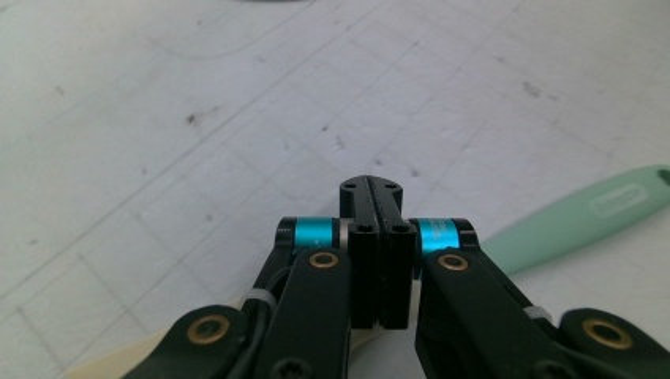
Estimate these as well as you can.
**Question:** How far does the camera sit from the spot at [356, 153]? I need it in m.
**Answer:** 0.133 metres

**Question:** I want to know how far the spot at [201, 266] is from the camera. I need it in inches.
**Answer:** 4.3 inches

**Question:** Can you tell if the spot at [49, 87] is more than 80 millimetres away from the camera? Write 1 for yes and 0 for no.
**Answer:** 1

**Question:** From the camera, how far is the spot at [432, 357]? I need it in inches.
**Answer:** 2.6 inches

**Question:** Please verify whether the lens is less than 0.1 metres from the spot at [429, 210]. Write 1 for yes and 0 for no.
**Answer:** 0

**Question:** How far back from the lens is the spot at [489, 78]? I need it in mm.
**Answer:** 156 millimetres

